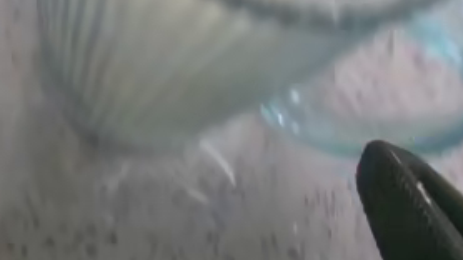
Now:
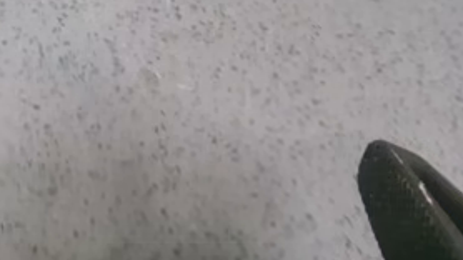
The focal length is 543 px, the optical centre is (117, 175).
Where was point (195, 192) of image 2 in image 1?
out of view
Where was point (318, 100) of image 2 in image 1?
out of view
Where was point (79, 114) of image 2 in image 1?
out of view
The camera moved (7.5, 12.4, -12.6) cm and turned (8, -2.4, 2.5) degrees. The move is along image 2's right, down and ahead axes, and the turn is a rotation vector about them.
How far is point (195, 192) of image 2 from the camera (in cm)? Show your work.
Match in image 1: out of view, so can't triangulate
Depth: about 27.9 cm
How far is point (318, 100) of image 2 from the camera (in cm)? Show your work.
Match in image 1: out of view, so can't triangulate
Depth: about 30.9 cm
